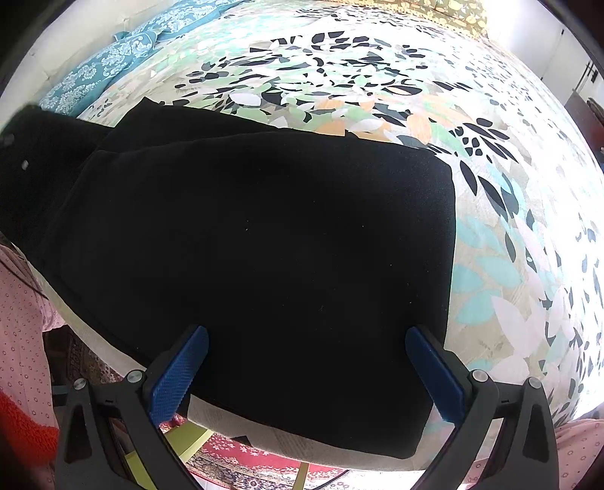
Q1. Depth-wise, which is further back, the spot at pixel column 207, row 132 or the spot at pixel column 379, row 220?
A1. My answer is the spot at pixel column 207, row 132.

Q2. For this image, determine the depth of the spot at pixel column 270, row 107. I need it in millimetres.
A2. I'd say 199 mm.

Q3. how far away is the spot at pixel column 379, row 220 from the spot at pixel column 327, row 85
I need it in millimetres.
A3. About 202 mm apart.

